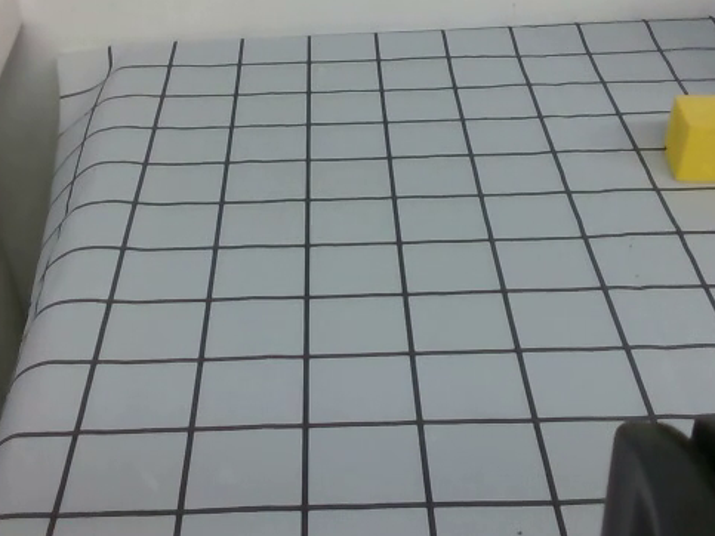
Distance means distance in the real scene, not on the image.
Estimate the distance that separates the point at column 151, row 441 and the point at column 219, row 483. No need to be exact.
around 0.04 m
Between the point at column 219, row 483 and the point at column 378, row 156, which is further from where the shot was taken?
the point at column 378, row 156
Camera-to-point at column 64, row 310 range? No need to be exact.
around 0.47 m
